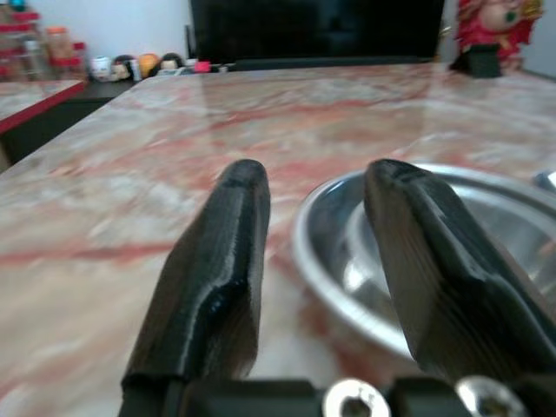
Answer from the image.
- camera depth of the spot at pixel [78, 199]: 13.4 inches
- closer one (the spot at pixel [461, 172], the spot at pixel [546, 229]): The spot at pixel [546, 229]
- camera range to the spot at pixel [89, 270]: 9.8 inches
